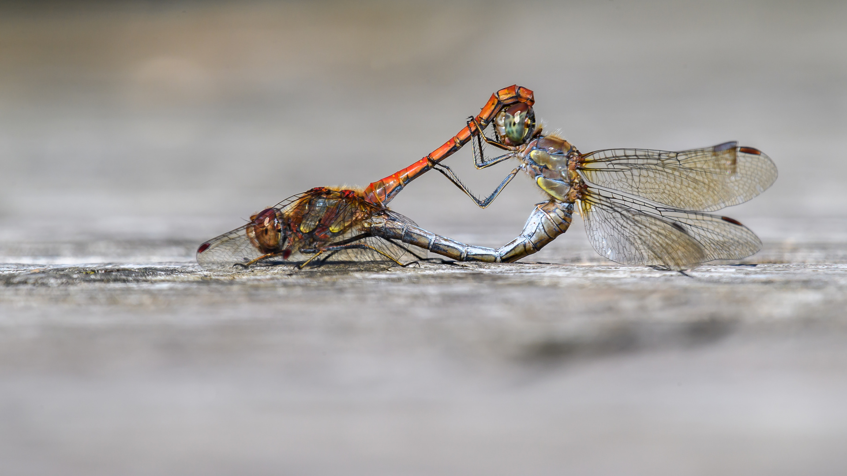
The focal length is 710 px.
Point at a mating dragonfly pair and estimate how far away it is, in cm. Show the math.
Position in the image: (569, 179)
Edge pixels: (201, 247), (773, 179)
Apparent span = √((773 - 201)² + (247 - 179)²) = 576 px
Physical span ≈ 7.1 cm
Depth = focal length × physical span / apparent span = 710 × 7.1 / 576 = 8.8 cm
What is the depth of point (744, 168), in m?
0.087
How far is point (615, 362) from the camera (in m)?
0.053
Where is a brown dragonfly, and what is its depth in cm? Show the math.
Position in the image: (346, 217)
Edge pixels: (207, 268), (532, 102)
Apparent span = √((532 - 207)² + (268 - 102)²) = 365 px
Physical span ≈ 4.5 cm
Depth = focal length × physical span / apparent span = 710 × 4.5 / 365 = 8.8 cm
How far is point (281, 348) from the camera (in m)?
0.054
